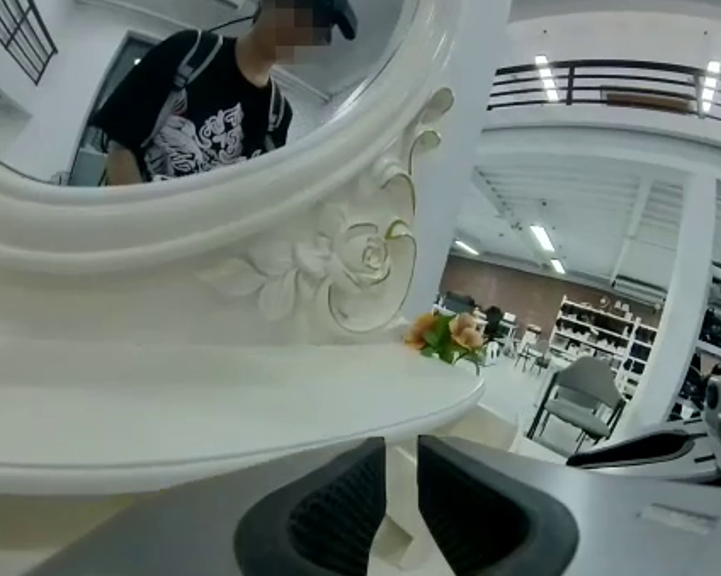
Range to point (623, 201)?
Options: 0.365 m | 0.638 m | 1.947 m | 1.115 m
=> 1.947 m
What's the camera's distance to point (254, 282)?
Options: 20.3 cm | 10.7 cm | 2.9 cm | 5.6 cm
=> 20.3 cm
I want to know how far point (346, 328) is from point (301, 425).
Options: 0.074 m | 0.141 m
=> 0.141 m
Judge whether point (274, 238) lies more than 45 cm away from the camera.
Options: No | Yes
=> No
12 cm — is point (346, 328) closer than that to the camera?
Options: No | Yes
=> No
